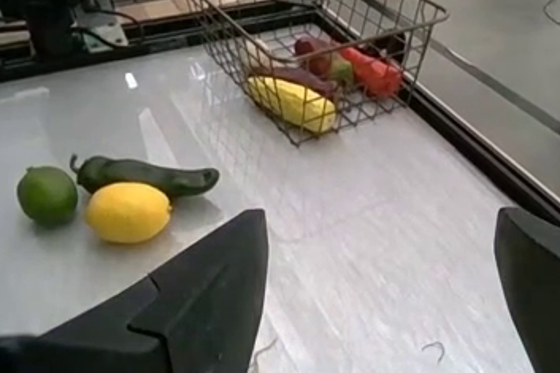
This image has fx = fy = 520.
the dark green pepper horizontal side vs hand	Left.
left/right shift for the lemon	18.4 cm left.
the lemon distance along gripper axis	28.0 cm.
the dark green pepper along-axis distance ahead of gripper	33.1 cm.
